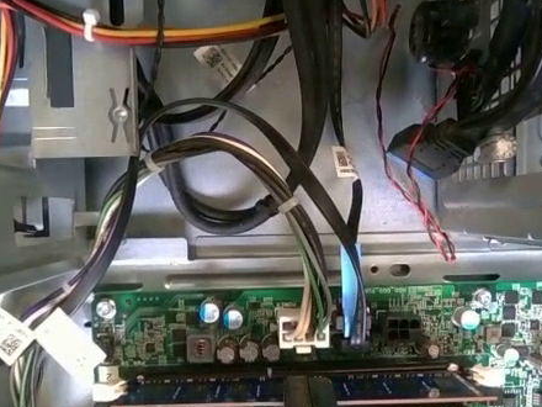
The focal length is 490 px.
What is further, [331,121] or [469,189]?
[331,121]

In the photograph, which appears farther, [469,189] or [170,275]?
[170,275]

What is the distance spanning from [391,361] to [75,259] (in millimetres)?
131

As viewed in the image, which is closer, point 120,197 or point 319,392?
point 319,392

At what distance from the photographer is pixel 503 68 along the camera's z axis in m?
0.143

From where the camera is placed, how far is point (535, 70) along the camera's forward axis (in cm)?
12.4

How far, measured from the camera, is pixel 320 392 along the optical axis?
13.8 cm

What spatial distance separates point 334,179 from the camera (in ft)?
0.703

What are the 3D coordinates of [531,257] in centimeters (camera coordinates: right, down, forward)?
(11.7, 2.4, 21.5)

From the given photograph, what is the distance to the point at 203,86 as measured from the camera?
21.0cm

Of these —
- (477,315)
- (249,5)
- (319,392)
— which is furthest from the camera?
(249,5)

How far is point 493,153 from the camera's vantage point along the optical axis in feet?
0.473

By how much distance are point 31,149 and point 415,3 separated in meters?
0.168

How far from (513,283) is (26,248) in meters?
0.189

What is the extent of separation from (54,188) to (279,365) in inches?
4.21

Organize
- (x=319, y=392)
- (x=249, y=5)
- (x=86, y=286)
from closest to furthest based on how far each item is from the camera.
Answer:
(x=319, y=392) → (x=86, y=286) → (x=249, y=5)

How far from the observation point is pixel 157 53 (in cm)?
15.0

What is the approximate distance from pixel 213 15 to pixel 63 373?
16.8cm

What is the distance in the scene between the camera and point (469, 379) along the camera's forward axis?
0.605ft

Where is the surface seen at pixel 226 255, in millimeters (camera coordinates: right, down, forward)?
(-19, 23, 211)

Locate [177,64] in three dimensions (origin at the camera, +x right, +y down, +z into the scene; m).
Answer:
(-0.039, -0.058, 0.211)

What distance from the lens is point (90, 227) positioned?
0.648 feet

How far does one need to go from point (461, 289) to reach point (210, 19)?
15.8 centimetres
